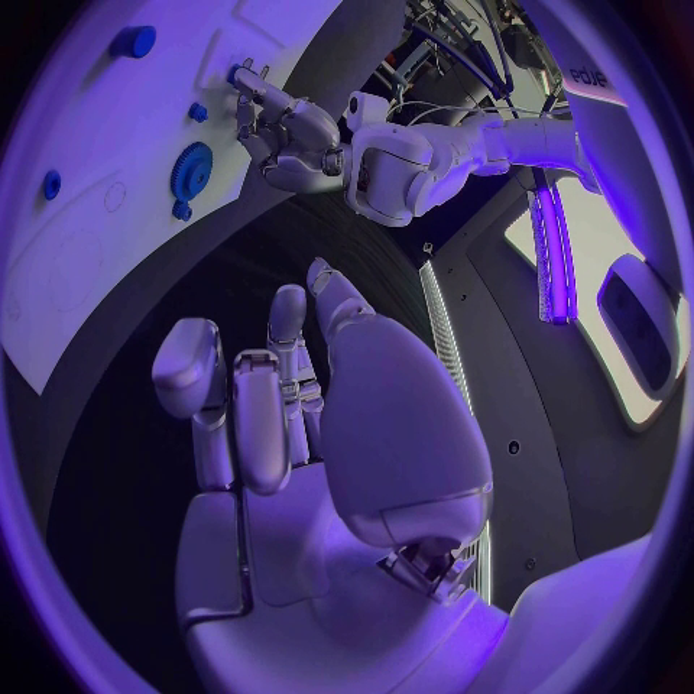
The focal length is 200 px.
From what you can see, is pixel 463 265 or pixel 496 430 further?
pixel 463 265

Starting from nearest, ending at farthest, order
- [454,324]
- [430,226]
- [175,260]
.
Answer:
[175,260] < [454,324] < [430,226]

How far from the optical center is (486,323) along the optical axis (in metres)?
1.540

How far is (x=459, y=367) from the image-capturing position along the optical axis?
162.3cm

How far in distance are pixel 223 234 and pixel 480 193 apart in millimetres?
3111

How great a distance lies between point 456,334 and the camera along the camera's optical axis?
181.6 cm

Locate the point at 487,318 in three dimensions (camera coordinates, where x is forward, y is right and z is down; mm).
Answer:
(1541, 1386, -212)

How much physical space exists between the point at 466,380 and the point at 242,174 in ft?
6.085

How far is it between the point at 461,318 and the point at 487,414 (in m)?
0.889

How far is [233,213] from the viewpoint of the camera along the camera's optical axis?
0.355 metres

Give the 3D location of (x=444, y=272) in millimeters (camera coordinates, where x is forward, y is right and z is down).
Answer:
(2341, 1380, -799)

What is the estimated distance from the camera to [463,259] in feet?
6.915

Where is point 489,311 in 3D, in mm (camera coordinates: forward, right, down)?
(1555, 1422, -271)

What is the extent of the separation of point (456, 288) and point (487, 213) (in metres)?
1.078

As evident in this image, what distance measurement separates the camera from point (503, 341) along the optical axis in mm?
1325

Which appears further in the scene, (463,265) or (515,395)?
(463,265)

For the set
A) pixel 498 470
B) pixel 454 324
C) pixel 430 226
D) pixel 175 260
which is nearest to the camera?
pixel 175 260

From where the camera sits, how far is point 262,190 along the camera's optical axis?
0.407 meters

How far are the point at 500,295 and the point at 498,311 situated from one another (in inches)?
5.88

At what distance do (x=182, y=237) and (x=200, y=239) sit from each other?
0.061 m

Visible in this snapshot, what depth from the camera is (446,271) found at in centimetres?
232.0

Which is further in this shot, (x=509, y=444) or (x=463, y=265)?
(x=463, y=265)

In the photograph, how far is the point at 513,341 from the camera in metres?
1.238
